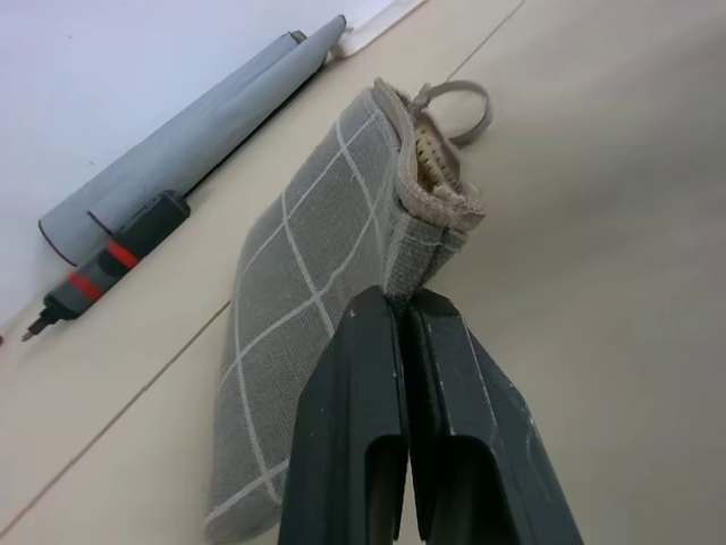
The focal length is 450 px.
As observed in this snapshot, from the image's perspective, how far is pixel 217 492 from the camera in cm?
13.6

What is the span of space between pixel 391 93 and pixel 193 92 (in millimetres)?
589

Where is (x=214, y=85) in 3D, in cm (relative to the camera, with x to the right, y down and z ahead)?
(-18.8, -25.2, 59.5)

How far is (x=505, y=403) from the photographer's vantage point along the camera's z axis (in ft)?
0.204

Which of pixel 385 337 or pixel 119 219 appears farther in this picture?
pixel 119 219

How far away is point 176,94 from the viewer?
63.0cm

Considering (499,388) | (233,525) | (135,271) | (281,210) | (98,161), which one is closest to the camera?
(499,388)

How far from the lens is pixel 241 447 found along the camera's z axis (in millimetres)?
141

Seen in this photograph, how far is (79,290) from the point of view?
408mm

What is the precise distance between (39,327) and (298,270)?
391 mm

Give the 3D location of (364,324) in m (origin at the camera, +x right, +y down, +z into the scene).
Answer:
(0.001, 0.008, 0.073)

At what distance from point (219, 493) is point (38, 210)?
577 mm

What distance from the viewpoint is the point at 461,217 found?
0.076 metres

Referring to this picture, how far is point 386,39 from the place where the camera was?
1.904ft

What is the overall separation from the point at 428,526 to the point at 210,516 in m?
0.101

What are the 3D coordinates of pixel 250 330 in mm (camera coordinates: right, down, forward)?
(-43, 23, 181)

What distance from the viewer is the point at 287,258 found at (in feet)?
0.624

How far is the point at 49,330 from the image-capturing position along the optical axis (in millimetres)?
444

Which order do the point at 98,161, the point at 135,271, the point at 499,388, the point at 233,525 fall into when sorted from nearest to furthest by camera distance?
the point at 499,388, the point at 233,525, the point at 135,271, the point at 98,161

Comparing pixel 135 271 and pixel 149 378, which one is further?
pixel 135 271

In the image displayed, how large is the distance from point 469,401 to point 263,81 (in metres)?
0.529
